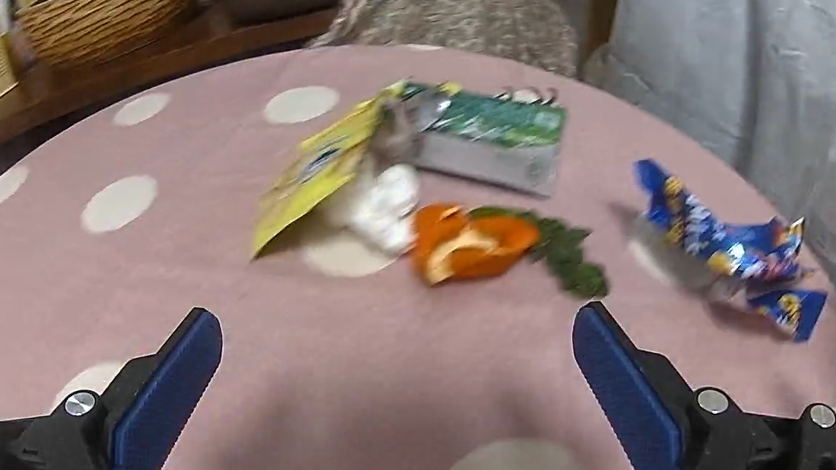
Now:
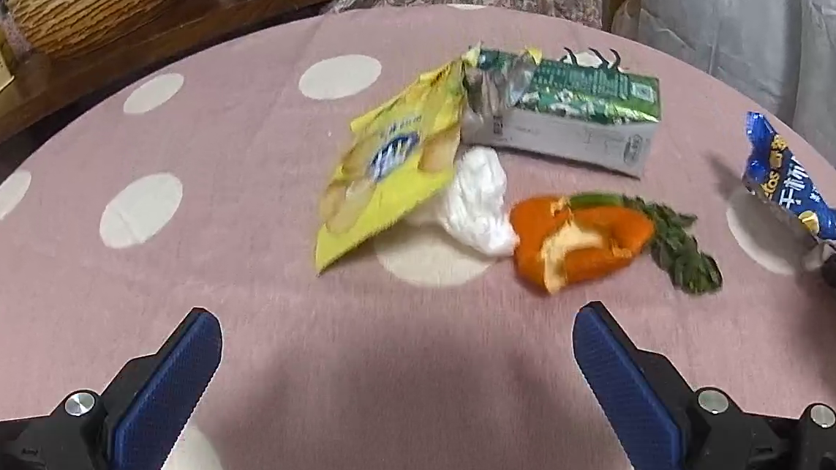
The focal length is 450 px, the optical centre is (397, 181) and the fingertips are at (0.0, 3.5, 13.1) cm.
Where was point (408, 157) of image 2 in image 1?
[326, 166]
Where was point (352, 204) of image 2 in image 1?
[280, 205]
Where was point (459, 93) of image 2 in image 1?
[375, 116]
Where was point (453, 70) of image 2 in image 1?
[380, 98]
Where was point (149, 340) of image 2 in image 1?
[109, 309]
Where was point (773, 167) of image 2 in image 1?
[671, 191]
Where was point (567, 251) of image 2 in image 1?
[452, 251]
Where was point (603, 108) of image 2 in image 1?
[506, 133]
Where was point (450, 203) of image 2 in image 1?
[358, 206]
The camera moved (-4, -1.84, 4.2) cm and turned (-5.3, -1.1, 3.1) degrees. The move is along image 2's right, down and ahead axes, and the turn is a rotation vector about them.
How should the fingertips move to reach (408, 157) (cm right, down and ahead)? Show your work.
Match in image 1: (326, 166)
Lens distortion: small
With the camera's turn undone = (326, 166) rotated by (5.3, 1.1, -3.1) degrees = (333, 128)
Disparity in x = 333 - 408 = -75 px
Pixels from centre = 333 - 397 = -64 px
Depth = (focal length · move right - pixels from centre · move ahead) / disparity = (450 · (-4) - (-64) · 4.2) / (-75) = (-1800 - (-268.8)) / (-75) = -1531.2 / (-75) = 20.4 cm
Right of the camera = (x - centre x) · depth / focal length = (408 - 397) · 20.4 / 450 = 0.5 cm
Down from the camera = (y - centre y) · depth / focal length = (157 - 181) · 20.4 / 450 = -1.1 cm
Offset = (right, down, depth) - fingertips = (0.5, -1.1, 20.4) - (0.0, 3.5, 13.1) = (0.5, -4.6, 7.3) cm
Between the fingers? no
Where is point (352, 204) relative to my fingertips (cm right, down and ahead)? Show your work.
Match in image 1: (280, 205)
Lens distortion: small
With the camera's turn undone = (280, 205) rotated by (5.3, 1.1, -3.1) degrees = (290, 169)
Disparity in x = 290 - 352 = -62 px
Pixels from centre = 290 - 397 = -107 px
Depth = (focal length · move right - pixels from centre · move ahead) / disparity = (450 · (-4) - (-107) · 4.2) / (-62) = (-1800 - (-449.4)) / (-62) = -1350.6 / (-62) = 21.8 cm
Right of the camera = (x - centre x) · depth / focal length = (352 - 397) · 21.8 / 450 = -2.2 cm
Down from the camera = (y - centre y) · depth / focal length = (204 - 181) · 21.8 / 450 = 1.1 cm
Offset = (right, down, depth) - fingertips = (-2.2, 1.1, 21.8) - (0.0, 3.5, 13.1) = (-2.2, -2.4, 8.7) cm
Between the fingers? no
